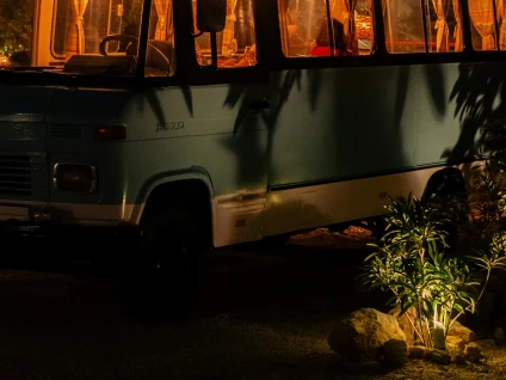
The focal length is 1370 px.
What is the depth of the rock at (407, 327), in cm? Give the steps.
Opposite edges: (398, 307), (417, 344)
True size ≈ 24.6 cm
Size in the image = √((417 - 398)² + (344 - 307)²) = 42 px
Distance = focal length × true size / size in the image = 1370 × 24.6 / 42 = 802.4 cm
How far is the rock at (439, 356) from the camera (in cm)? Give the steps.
Opposite edges: (423, 354), (451, 359)
True size ≈ 15.8 cm
Size in the image = √((451 - 423)² + (359 - 354)²) = 28 px
Distance = focal length × true size / size in the image = 1370 × 15.8 / 28 = 773.1 cm
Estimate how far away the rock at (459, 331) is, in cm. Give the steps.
Opposite edges: (449, 328), (475, 339)
True size ≈ 16.5 cm
Size in the image = √((475 - 449)² + (339 - 328)²) = 28 px
Distance = focal length × true size / size in the image = 1370 × 16.5 / 28 = 807.3 cm
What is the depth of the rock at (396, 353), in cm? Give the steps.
Opposite edges: (394, 338), (394, 369)
True size ≈ 16.8 cm
Size in the image = 369 - 338 = 31 px
Distance = focal length × true size / size in the image = 1370 × 16.8 / 31 = 742.5 cm
